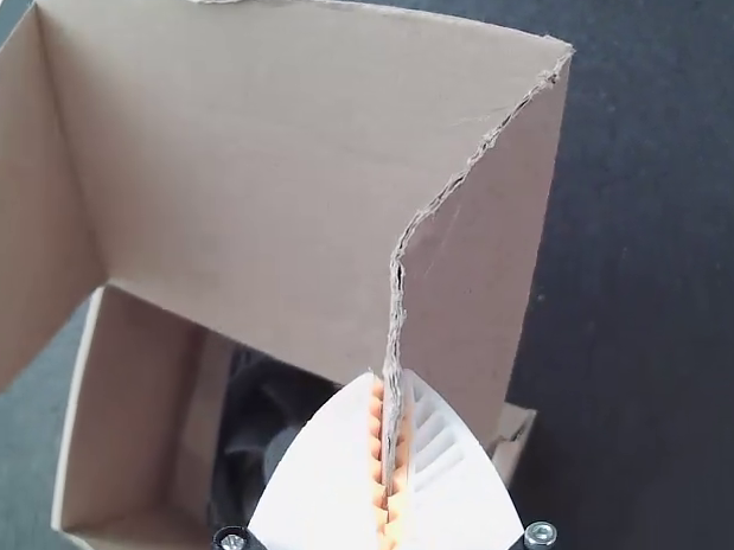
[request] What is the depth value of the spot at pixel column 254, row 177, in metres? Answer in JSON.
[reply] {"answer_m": 0.194}
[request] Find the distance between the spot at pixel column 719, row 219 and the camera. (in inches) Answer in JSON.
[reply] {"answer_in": 10.1}
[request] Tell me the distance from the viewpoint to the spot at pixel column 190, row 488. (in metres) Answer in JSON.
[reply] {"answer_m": 0.323}
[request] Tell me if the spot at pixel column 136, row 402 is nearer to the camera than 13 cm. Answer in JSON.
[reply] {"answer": false}
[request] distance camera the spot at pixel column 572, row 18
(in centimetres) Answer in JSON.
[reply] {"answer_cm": 29.0}
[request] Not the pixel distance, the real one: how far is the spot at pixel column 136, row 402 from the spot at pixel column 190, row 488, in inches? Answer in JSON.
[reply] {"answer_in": 2.6}
